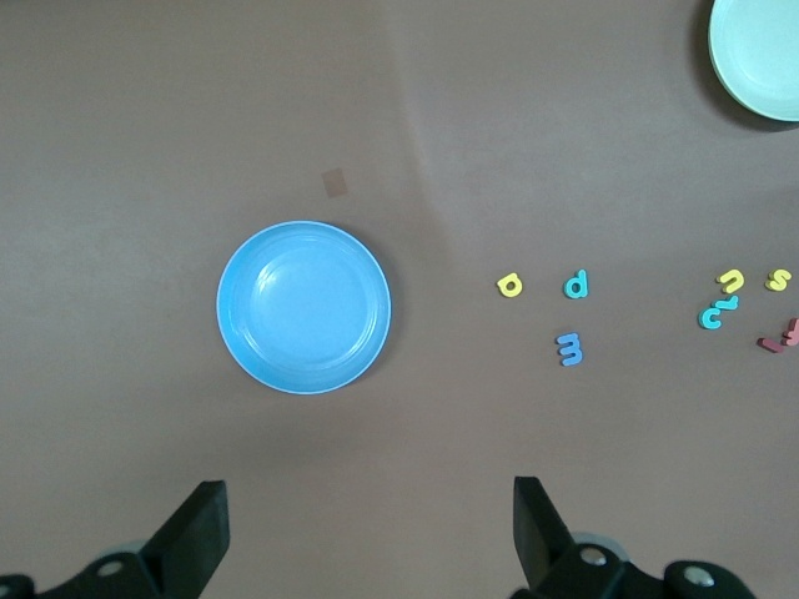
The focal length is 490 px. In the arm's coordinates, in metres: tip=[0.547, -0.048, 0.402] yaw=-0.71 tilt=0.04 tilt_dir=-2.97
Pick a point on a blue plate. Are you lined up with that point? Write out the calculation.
Blue plate: pixel (303, 300)
Going straight down, the gripper lands at: (403, 317)
Offset right in the picture: about -0.115 m
Offset up in the picture: about 0.024 m
Picture right, in the arm's axes = (cos(yaw), sin(yaw)) = (cos(-0.71), sin(-0.71)) = (0.758, -0.652)
Picture up, in the arm's axes = (-sin(yaw), cos(yaw)) = (0.652, 0.758)
Move = offset right * picture right + offset up * picture up = -0.115 * (0.758, -0.652) + 0.024 * (0.652, 0.758) = (-0.072, 0.093) m
Goal = tip + move = (0.547, -0.048) + (-0.072, 0.093) = (0.475, 0.045) m
Distance to move = sqrt((-0.072)^2 + 0.093^2) = 0.118 m
Lined up (within 0.02 m)? 0.118 >= 0.02, so no
